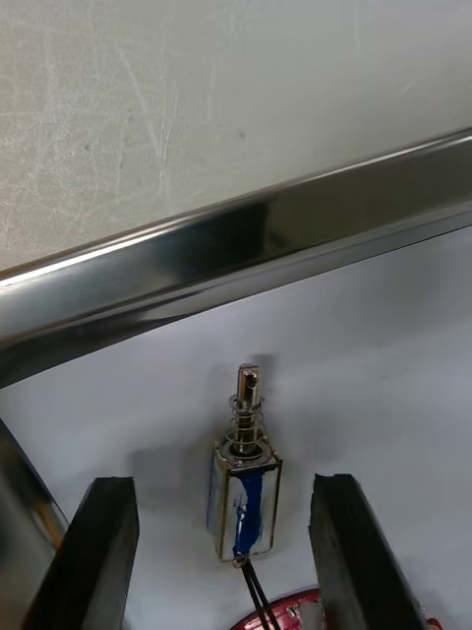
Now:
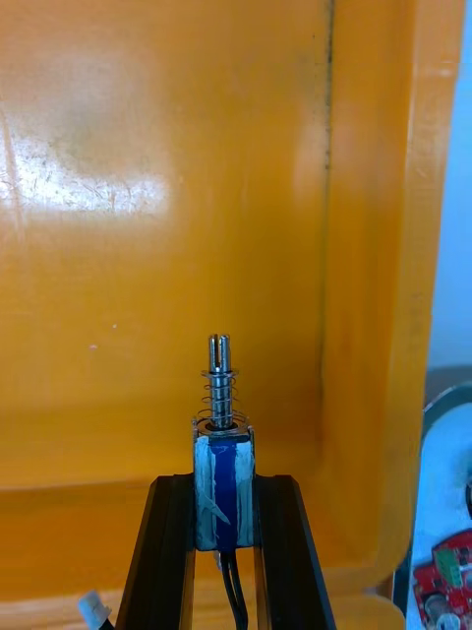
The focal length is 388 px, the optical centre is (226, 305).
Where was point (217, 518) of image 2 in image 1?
moved
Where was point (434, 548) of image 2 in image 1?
out of view
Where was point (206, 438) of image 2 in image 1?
moved
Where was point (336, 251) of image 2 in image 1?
out of view
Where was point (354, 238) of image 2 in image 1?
out of view
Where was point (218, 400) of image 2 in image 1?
moved
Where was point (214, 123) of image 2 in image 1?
out of view
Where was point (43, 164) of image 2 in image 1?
out of view
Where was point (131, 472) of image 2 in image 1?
out of view
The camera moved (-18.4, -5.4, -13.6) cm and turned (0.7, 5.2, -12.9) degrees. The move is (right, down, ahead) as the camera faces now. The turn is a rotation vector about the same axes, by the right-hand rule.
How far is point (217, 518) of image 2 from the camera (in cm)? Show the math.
Same point in image 1: it moved, so can't triangulate
Depth ≈ 9.4 cm
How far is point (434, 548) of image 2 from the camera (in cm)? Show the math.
Same point in image 1: out of view, so can't triangulate
Depth ≈ 26.1 cm
